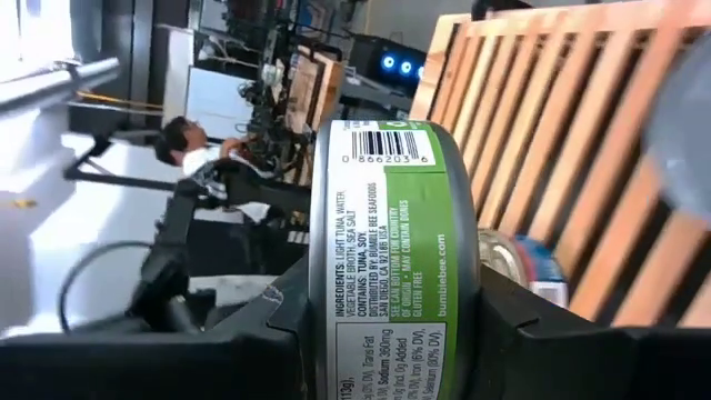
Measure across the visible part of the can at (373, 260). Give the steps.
True size: about 3.6 cm
Endpoints: (309, 260), (478, 260)
Size in the image = 478 - 309 = 169 px
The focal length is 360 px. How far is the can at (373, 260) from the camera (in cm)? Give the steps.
Distance = focal length * true size / size in the image = 360 * 3.6 / 169 = 7.7 cm
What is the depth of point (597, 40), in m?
0.248
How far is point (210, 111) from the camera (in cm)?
432.5
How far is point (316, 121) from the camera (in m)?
1.749
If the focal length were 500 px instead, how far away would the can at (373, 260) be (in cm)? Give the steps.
Distance = focal length * true size / size in the image = 500 * 3.6 / 169 = 10.7 cm
